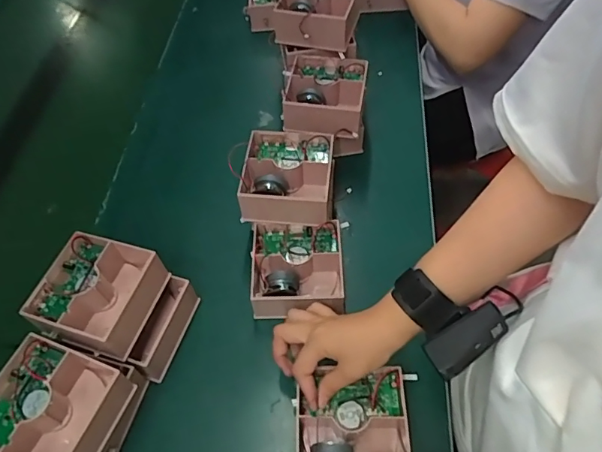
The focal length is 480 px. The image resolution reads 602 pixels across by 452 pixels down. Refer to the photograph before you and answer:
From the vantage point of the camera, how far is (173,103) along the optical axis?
76.2 cm

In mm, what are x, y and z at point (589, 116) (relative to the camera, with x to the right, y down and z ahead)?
(182, -70, 307)

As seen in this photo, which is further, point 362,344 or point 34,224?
point 34,224

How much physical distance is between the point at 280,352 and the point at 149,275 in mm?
154

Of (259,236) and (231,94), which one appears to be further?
(231,94)

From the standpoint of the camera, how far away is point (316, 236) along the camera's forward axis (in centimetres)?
56.0

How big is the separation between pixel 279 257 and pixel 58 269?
9.17 inches

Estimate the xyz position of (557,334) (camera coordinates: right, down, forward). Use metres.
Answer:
(0.137, 0.058, 0.265)

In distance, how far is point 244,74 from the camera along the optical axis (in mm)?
801

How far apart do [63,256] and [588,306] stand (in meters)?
0.462

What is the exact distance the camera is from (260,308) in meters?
0.523

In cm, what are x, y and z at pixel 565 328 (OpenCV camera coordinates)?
(13.8, 5.3, 25.7)

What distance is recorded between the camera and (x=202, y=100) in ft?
2.557

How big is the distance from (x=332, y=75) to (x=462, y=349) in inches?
16.01

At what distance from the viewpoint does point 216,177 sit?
0.694 meters

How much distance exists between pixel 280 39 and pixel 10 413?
53.1cm

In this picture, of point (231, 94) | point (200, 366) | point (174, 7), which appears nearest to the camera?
point (200, 366)

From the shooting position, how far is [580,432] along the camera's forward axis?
283 mm

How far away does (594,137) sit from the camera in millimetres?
312

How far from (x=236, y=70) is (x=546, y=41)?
0.567 metres

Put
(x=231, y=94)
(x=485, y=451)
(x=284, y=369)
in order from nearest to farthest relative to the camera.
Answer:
(x=485, y=451)
(x=284, y=369)
(x=231, y=94)

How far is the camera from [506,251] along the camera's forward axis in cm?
40.2
